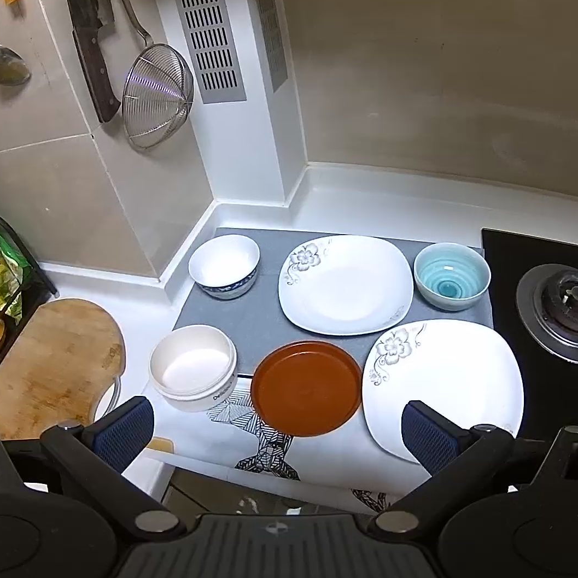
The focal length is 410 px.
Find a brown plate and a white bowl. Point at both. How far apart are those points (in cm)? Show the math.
Brown plate: pixel (304, 385), depth ≈ 54.1 cm
White bowl: pixel (222, 264), depth ≈ 65.5 cm
Gap across the image ≈ 21.3 cm
Depth gap = 65.5 − 54.1 = 11.4 cm
Straight-line distance = √(gap across the image² + depth gap²) = √(21.3² + 11.4²) = 24.2 cm
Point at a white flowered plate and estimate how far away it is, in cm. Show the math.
Pixel: (347, 284)
Opposite edges: (278, 285), (413, 285)
Span in pixels = 413 − 278 = 135 px
Real span ≈ 20.7 cm
Distance = focal length × real span / span in pixels = 410 × 20.7 / 135 = 62.9 cm
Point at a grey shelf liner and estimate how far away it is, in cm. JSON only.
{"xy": [253, 319], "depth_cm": 63.2}
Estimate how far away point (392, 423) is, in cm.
48.5
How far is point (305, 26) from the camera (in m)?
0.586
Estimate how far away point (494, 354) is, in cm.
49.9
